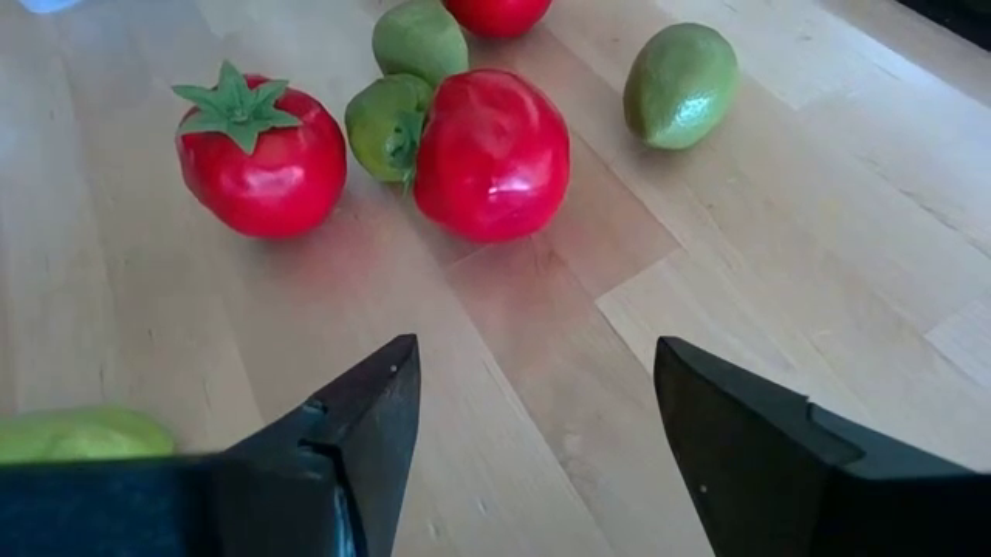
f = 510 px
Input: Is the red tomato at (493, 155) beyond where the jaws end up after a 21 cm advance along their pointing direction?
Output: No.
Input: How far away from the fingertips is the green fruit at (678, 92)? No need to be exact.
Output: The green fruit at (678, 92) is 16 cm away.
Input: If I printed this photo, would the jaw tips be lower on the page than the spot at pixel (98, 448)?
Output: No.
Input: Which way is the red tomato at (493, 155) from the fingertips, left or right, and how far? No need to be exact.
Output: Roughly 1 cm to the left for the red tomato at (493, 155).
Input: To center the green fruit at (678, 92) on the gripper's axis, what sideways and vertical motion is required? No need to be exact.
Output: To line the gripper up with the green fruit at (678, 92) in its own frame, it should move 7 cm to the right and 6 cm up.
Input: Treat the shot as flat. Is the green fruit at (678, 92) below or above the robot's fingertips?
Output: The green fruit at (678, 92) appears above the robot's fingertips in the shot.
